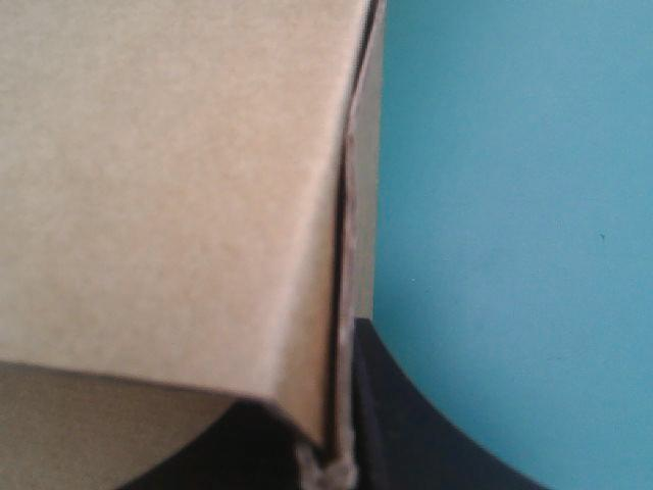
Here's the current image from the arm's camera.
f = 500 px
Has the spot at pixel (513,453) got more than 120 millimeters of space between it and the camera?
Yes

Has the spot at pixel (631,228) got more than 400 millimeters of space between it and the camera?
No

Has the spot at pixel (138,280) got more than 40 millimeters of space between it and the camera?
Yes

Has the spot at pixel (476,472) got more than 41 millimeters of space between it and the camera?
Yes

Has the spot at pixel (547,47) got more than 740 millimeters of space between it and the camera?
No

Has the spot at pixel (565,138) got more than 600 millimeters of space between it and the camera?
No

